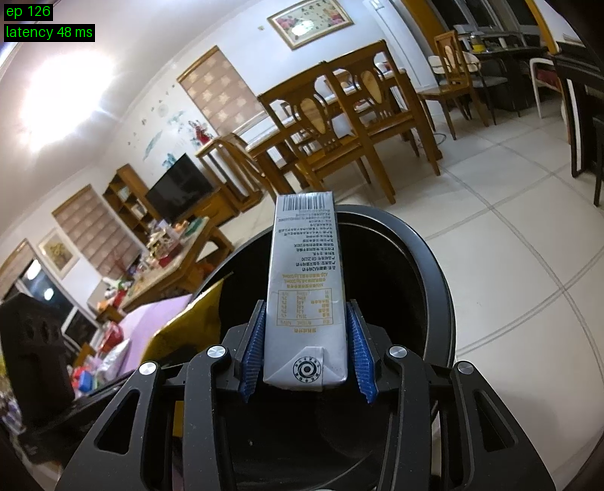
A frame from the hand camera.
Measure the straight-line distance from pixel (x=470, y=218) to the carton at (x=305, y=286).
1291 mm

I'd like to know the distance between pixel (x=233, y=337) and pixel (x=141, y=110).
4498 mm

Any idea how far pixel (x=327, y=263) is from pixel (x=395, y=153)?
2343 mm

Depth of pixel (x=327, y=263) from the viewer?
125 mm

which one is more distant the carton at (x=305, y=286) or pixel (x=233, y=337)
the carton at (x=305, y=286)

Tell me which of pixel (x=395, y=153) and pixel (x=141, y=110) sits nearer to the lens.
pixel (x=395, y=153)

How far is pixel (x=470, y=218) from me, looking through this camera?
1019 mm

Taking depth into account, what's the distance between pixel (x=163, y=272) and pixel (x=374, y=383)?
2066 mm

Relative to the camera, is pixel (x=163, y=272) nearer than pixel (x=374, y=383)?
no

